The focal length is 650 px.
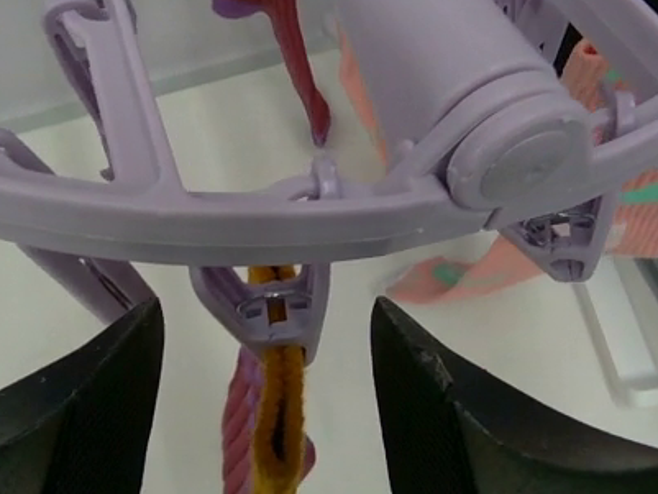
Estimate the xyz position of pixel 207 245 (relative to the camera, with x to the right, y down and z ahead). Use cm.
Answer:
(-2.3, 0.0, 11.8)

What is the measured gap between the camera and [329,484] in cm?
50.4

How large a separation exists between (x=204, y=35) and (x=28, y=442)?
630mm

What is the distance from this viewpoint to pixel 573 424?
8.5 cm

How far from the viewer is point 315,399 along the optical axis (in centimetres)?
53.2

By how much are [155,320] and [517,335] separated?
1.523 feet

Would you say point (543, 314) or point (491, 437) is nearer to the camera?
point (491, 437)

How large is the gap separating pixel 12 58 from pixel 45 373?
1.954 feet

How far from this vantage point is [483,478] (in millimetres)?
74

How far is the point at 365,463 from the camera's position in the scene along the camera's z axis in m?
0.51

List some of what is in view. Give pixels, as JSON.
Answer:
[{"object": "red-and-orange sock", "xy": [265, 457]}, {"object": "hanger", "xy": [412, 5]}, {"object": "peg", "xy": [268, 301]}]

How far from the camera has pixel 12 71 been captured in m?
0.60

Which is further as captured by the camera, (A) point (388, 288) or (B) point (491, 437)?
(A) point (388, 288)

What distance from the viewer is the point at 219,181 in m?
0.62

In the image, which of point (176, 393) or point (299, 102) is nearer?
point (176, 393)

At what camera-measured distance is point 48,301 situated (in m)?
0.57

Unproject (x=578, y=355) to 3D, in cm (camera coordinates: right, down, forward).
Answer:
(20.5, 8.9, 54.9)

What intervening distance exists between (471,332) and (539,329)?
56mm
